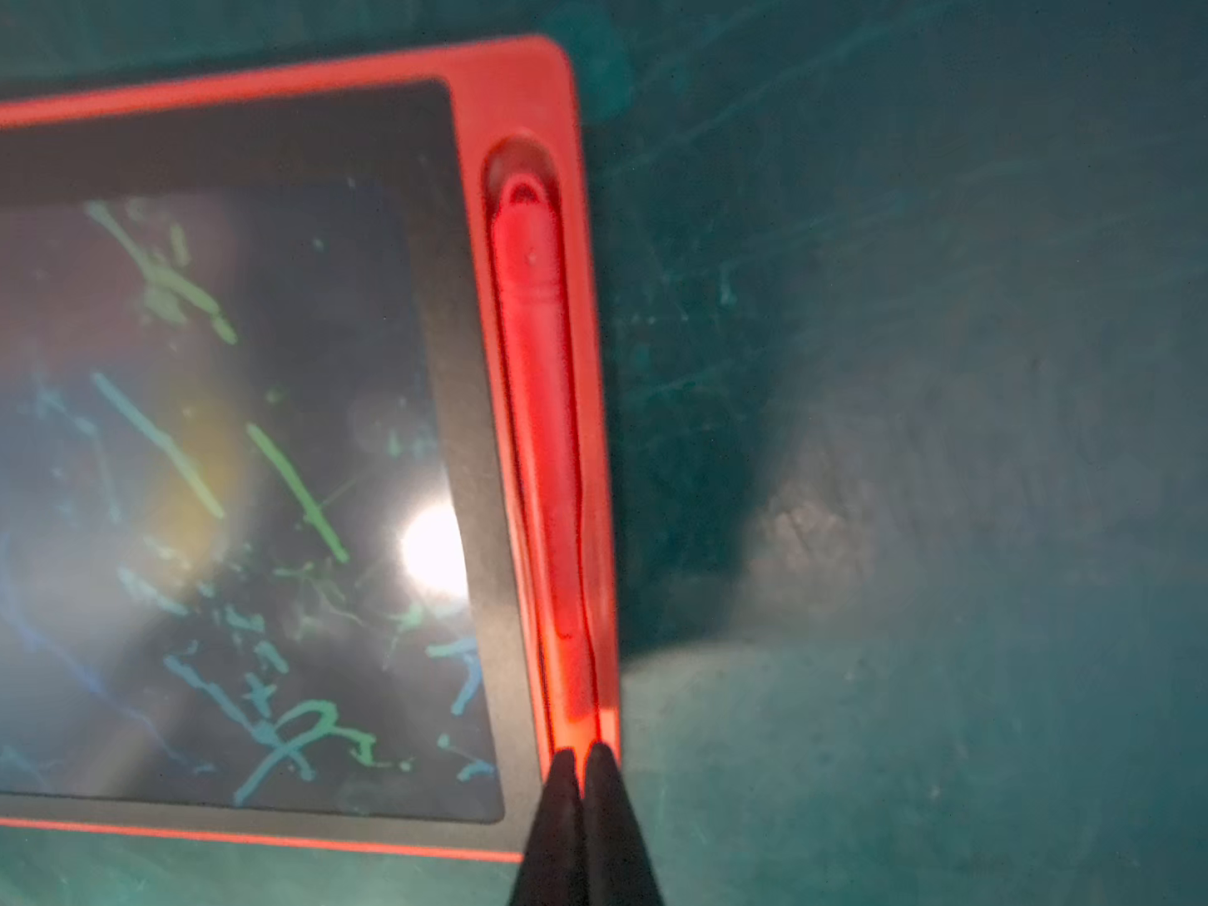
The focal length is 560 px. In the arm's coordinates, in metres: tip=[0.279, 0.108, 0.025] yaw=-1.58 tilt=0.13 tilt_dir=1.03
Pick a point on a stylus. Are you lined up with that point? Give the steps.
Stylus: at (535, 388)
Going straight down, the gripper lands at: (578, 741)
Error right in the image ≈ -0.007 m
Error up in the image ≈ 0.063 m
Image right, in the arm's axes = (cos(yaw), sin(yaw)) = (cos(-1.58), sin(-1.58)) = (-0.009, -1.000)
Image up, in the arm's axes = (-sin(yaw), cos(yaw)) = (1.000, -0.009)
Move = error right × image right + error up × image up = -0.007 × (-0.009, -1.000) + 0.063 × (1.000, -0.009) = (0.063, 0.006) m
Goal = tip + move = (0.279, 0.108) + (0.063, 0.006) = (0.342, 0.114) m
Length of the move = √(0.063² + 0.006²) = 0.063 m
Lined up (within 0.02 m)? 0.063 ≥ 0.02, so no
